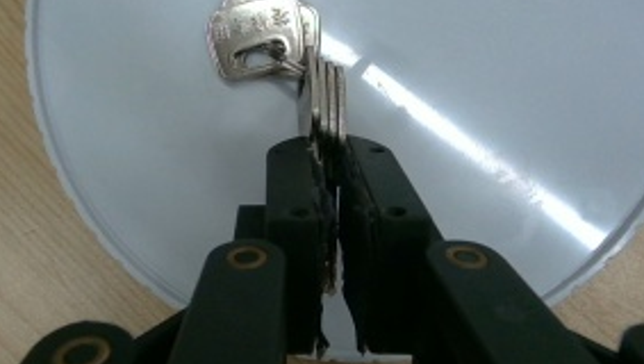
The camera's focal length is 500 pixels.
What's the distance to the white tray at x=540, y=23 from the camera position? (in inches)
~4.8 inches
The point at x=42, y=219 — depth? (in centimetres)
~13.9 centimetres
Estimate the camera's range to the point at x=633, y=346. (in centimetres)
~6.0 centimetres
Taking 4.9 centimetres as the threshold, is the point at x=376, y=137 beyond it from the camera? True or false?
True
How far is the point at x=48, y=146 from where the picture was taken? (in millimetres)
~124 millimetres
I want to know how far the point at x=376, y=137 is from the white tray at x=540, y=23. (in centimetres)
~4.8 centimetres
